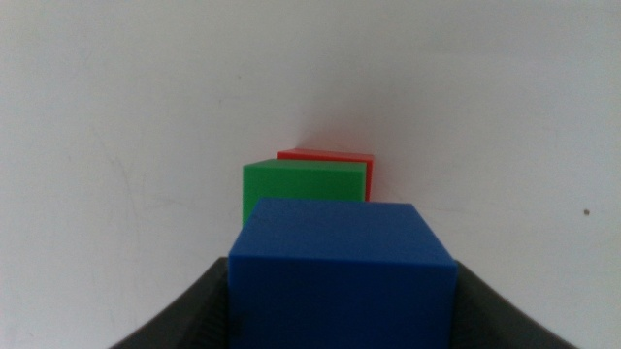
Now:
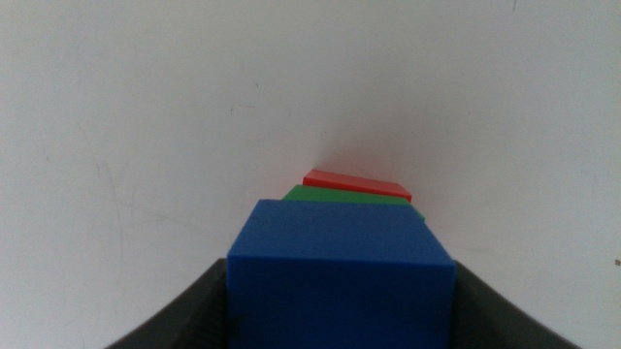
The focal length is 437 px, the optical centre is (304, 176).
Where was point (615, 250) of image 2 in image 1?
[584, 200]
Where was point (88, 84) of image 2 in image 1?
[97, 91]
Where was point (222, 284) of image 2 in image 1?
on the gripper
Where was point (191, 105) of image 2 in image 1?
[185, 100]
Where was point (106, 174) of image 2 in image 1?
[118, 167]
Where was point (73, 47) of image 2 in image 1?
[82, 59]
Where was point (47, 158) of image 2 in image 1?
[69, 157]
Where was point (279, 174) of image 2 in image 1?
[266, 155]
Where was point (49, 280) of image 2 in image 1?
[80, 262]
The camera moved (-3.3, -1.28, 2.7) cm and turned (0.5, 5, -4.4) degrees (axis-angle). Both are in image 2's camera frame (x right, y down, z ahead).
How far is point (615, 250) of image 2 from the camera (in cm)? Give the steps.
Match in image 1: (584, 200)
Lens distortion: small
Without the rotation = (584, 200) rotated by (-0.5, -5, 4.4) degrees = (531, 222)
Shift in x = 531 - 615 = -84 px
Pixels from centre = 531 - 304 = 227 px
Depth = (focal length × move right - pixels from centre × move ahead) / shift = (437 × (-3.3) - 227 × 2.7) / (-84) = (-1442.1 - 612.9) / (-84) = -2055 / (-84) = 24.5 cm
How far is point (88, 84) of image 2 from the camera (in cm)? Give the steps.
Match in image 1: (97, 91)
Lens distortion: small
Without the rotation = (97, 91) rotated by (-0.5, -5, 4.4) degrees = (56, 73)
Shift in x = 56 - 88 = -32 px
Pixels from centre = 56 - 304 = -248 px
Depth = (focal length × move right - pixels from centre × move ahead) / shift = (437 × (-3.3) - (-248) × 2.7) / (-32) = (-1442.1 - (-669.6)) / (-32) = -772.5 / (-32) = 24.1 cm
